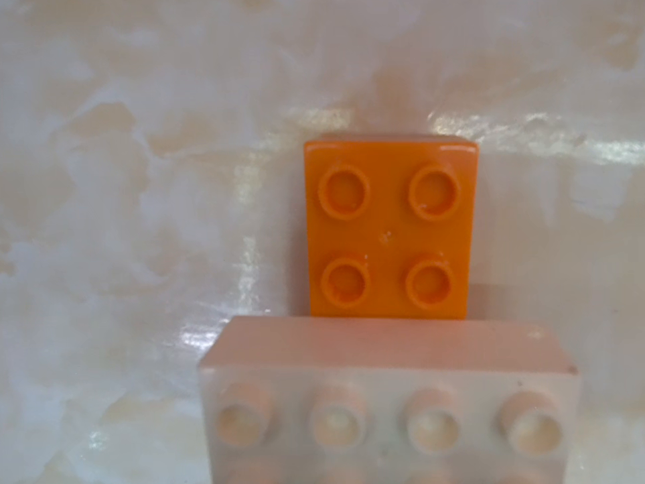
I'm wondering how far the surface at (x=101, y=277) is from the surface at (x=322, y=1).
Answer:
~0.074 metres
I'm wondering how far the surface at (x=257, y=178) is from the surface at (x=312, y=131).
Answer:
~0.015 metres
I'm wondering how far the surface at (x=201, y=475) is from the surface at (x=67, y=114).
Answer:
~0.086 metres
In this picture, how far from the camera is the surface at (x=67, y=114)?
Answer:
~0.101 metres
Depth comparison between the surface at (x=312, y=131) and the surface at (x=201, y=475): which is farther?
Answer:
the surface at (x=201, y=475)
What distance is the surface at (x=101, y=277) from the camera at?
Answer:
~0.109 metres
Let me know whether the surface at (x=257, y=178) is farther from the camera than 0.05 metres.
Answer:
yes
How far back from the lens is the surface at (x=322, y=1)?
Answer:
~0.090 metres
